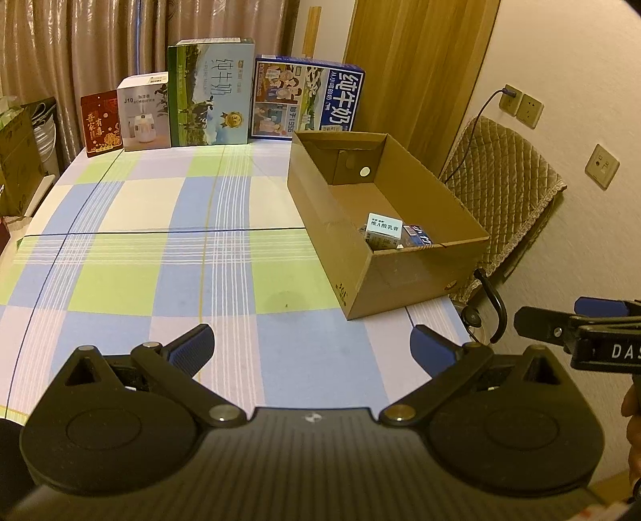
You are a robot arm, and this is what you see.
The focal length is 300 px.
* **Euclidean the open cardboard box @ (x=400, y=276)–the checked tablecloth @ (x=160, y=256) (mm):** 362
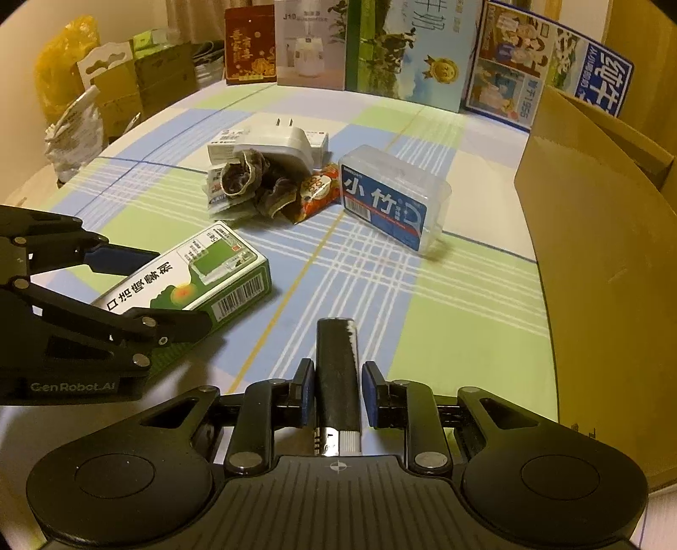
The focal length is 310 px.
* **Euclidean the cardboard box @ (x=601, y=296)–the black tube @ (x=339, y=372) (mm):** 151
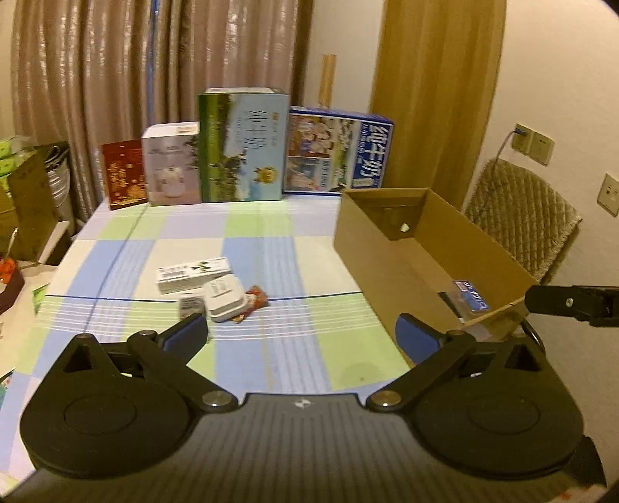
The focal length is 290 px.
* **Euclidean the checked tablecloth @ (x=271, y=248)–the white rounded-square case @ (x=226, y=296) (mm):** 180
